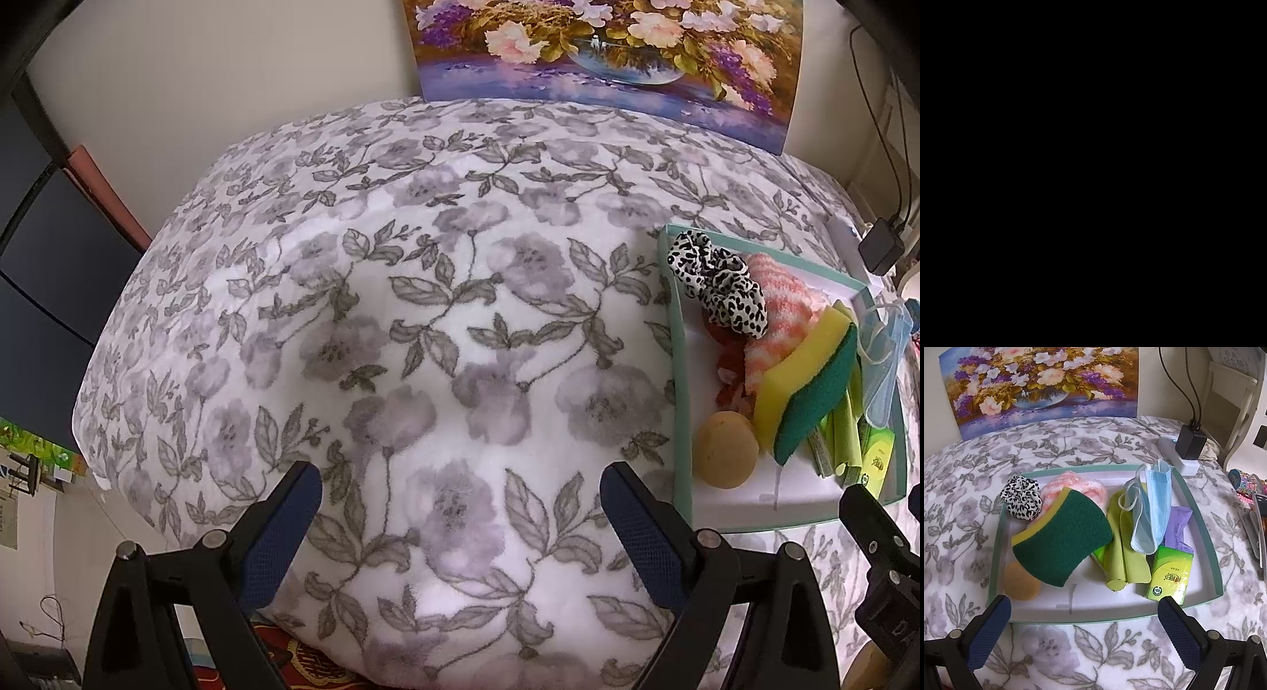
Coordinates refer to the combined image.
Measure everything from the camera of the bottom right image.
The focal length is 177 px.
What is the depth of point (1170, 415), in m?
0.431
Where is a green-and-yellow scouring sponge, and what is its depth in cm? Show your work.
Position in the image: (1062, 540)
Edges: (1028, 572), (1097, 505)
Size in the image = √((1097 − 1028)² + (572 − 505)²) = 96 px
Real size ≈ 9.9 cm
Depth = focal length × real size ÷ size in the image = 177 × 9.9 ÷ 96 = 18.3 cm
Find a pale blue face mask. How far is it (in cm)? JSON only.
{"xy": [1154, 506], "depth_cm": 16.5}
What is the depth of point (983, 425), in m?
0.419
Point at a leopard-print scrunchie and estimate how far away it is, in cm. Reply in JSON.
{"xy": [1021, 501], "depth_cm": 22.1}
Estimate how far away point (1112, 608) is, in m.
0.201
